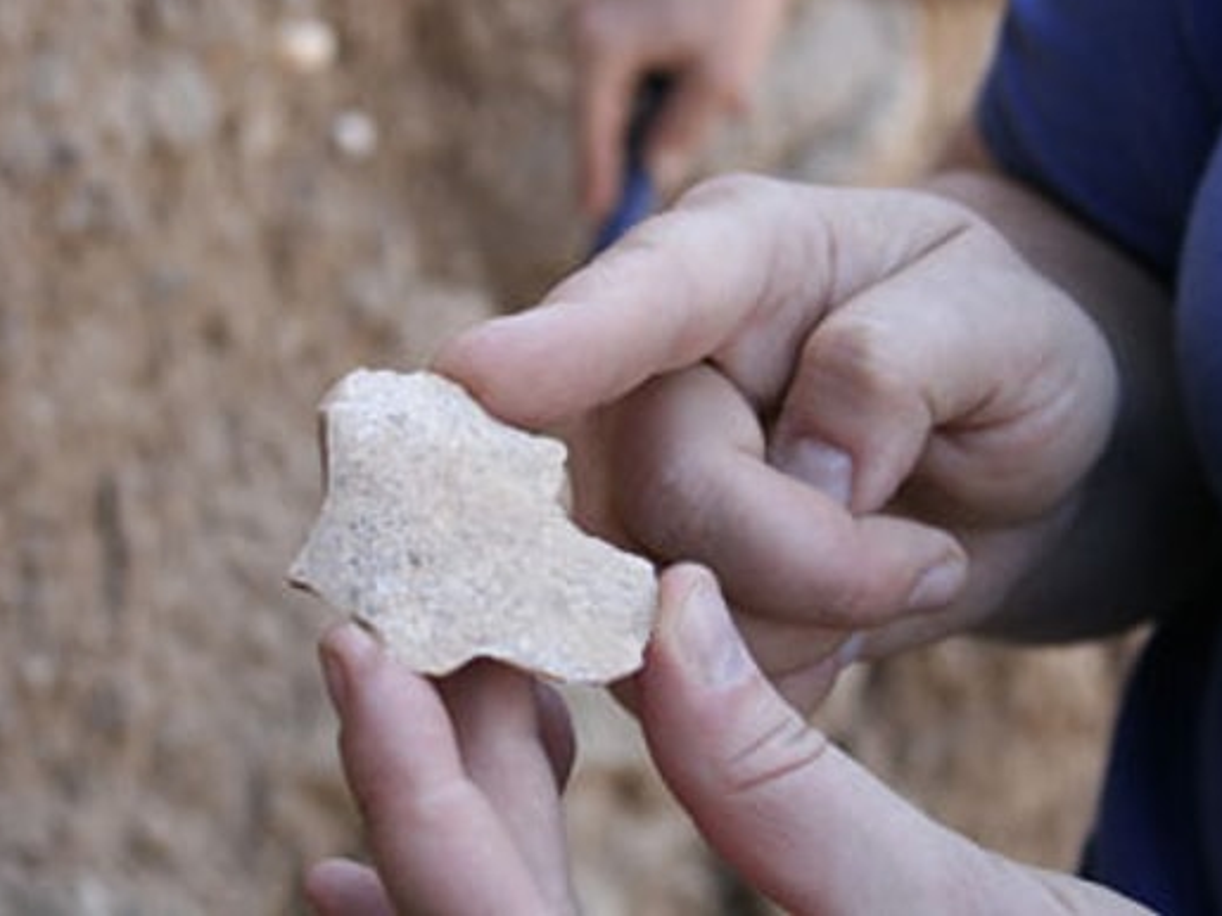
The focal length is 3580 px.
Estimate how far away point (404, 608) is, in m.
0.546
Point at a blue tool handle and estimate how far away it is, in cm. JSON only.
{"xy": [634, 164], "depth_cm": 107.5}
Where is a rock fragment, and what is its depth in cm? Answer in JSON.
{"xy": [466, 537], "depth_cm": 56.4}
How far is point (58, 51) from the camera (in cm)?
89.1
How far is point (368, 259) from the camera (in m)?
1.016
